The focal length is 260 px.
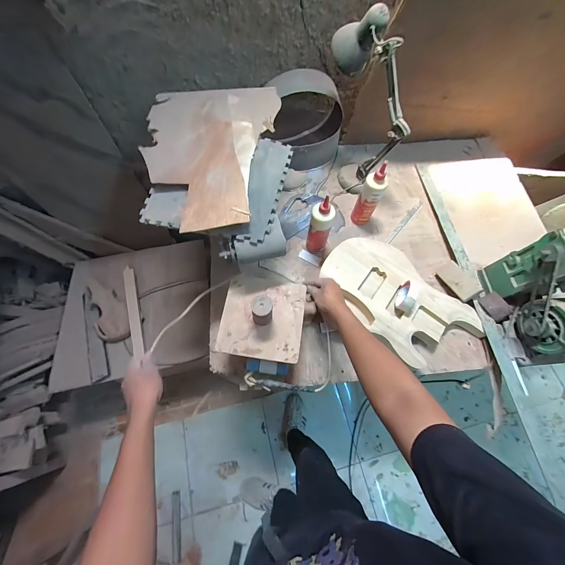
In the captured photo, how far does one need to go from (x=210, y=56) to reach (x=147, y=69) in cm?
19.1

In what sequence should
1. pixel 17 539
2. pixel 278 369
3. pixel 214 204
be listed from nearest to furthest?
pixel 214 204 < pixel 278 369 < pixel 17 539

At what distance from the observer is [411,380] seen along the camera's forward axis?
1.263ft

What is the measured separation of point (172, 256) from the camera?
1293 millimetres

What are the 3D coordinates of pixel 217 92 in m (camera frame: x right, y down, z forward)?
(-0.187, -0.549, 0.744)

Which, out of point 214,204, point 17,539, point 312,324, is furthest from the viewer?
point 17,539

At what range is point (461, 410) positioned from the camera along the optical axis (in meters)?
1.32

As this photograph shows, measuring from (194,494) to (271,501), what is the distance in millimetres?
366

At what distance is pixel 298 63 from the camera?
33.32 inches

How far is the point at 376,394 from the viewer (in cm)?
40.5

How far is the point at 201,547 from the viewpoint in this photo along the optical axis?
3.567 ft

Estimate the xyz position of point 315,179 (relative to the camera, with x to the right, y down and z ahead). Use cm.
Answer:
(12.2, -38.5, 96.1)

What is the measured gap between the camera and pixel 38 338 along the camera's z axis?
48.03 inches

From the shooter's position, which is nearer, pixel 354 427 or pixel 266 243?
pixel 266 243

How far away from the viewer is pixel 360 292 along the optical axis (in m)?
0.75

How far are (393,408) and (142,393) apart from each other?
16.51 inches

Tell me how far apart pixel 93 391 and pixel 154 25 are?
59.25 inches

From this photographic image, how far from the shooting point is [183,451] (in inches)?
48.20

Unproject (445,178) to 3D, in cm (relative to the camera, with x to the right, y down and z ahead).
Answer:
(61.3, -39.2, 97.1)

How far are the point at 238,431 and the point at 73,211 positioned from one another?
127.6 centimetres

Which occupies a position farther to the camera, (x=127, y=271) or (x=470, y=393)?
(x=470, y=393)

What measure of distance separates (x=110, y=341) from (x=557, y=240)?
1.46 meters
